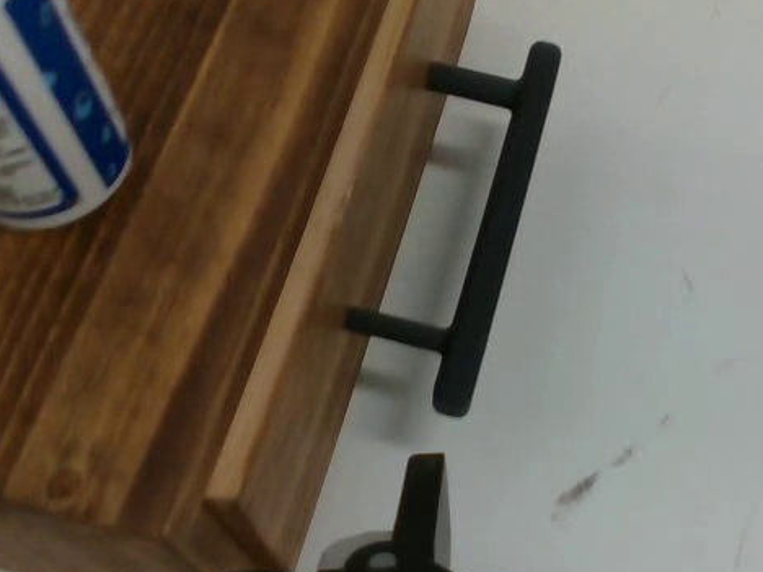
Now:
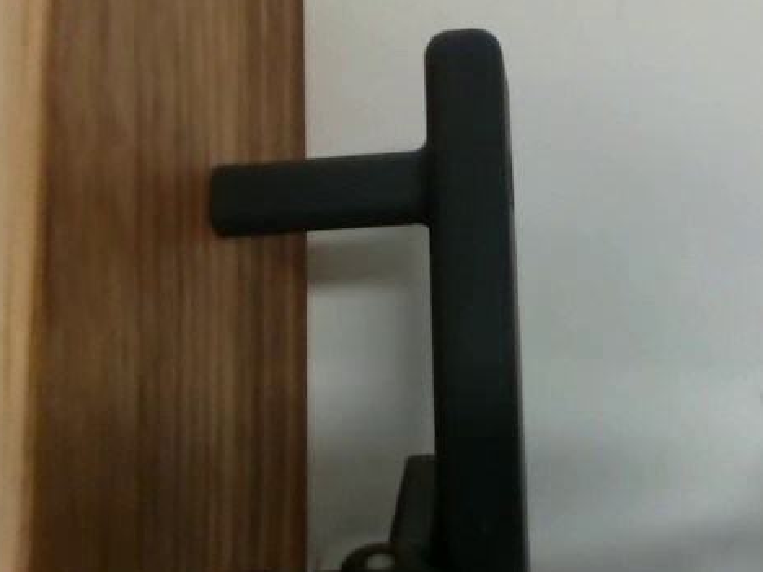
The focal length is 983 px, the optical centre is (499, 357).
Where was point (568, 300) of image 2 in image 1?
[607, 212]
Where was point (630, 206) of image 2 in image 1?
[648, 181]
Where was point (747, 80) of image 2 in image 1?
[718, 146]
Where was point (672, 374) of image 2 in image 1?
[648, 256]
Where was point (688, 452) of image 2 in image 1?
[646, 290]
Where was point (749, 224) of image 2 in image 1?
[702, 204]
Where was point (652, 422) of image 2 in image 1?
[633, 273]
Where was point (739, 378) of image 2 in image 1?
[679, 266]
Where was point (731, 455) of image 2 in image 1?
[666, 296]
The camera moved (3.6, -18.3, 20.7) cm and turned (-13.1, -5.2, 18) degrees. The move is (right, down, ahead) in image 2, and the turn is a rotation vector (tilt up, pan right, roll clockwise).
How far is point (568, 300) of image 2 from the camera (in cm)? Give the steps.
In image 1: (607, 212)
Lens distortion: small
With the camera's turn undone = (607, 212) rotated by (13.1, 5.2, -18) degrees = (616, -74)
Parallax in y = -74 - 300 = -374 px
Pixels from centre = -74 - 357 = -431 px
Depth = (focal length * move down - pixels from centre * move ahead) / parallax = (983 * (-18.3) - (-431) * 20.7) / (-374) = (-17988.9 - (-8921.7)) / (-374) = -9067.2 / (-374) = 24.2 cm
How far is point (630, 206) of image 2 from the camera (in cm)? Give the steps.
In image 1: (648, 181)
Lens distortion: small
With the camera's turn undone = (648, 181) rotated by (13.1, 5.2, -18) degrees = (649, -124)
Parallax in y = -124 - 206 = -330 px
Pixels from centre = -124 - 357 = -481 px
Depth = (focal length * move down - pixels from centre * move ahead) / parallax = (983 * (-18.3) - (-481) * 20.7) / (-330) = (-17988.9 - (-9956.7)) / (-330) = -8032.2 / (-330) = 24.3 cm
